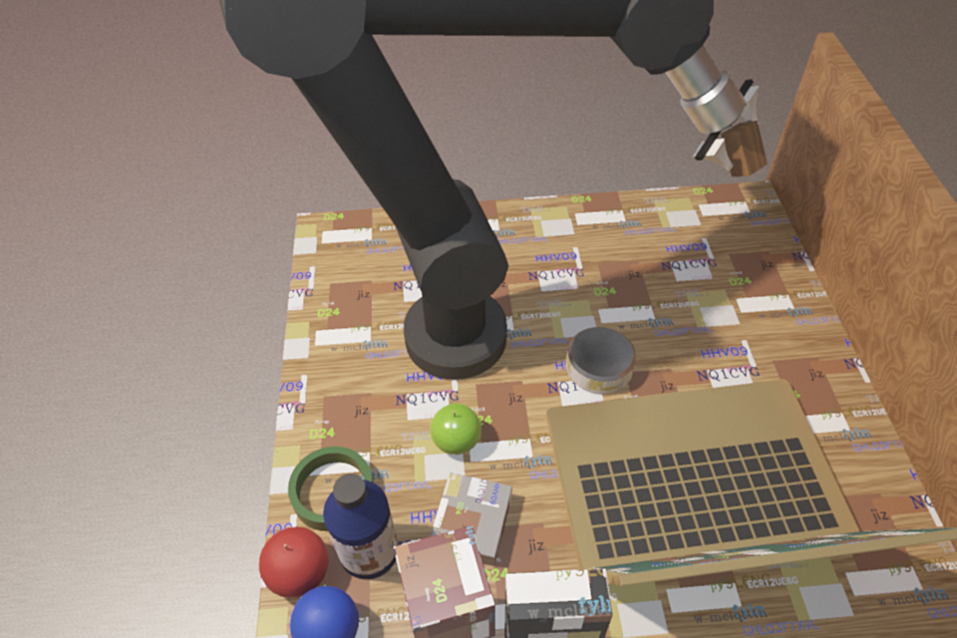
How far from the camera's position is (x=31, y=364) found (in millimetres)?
1802

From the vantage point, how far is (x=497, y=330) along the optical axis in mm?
962

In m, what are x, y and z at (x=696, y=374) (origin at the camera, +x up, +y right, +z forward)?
(-0.070, 0.276, 0.956)

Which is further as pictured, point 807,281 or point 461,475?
point 807,281

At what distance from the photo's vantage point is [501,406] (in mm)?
931

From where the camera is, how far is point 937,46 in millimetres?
2602

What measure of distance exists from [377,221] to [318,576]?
0.56 metres

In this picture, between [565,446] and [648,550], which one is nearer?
[648,550]

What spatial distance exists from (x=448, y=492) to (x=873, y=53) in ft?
8.18

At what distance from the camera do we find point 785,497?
834mm

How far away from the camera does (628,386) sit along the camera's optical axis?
947 mm

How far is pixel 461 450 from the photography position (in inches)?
33.86

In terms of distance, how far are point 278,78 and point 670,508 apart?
7.181ft

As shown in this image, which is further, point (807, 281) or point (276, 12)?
point (807, 281)

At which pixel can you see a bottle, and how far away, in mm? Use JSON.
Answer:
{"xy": [361, 526], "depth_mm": 715}

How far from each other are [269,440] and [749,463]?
3.652 feet

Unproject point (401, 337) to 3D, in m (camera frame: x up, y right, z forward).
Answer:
(-0.025, -0.103, 1.002)

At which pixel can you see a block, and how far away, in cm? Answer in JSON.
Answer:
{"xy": [745, 149], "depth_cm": 88.7}

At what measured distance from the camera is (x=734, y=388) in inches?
36.53
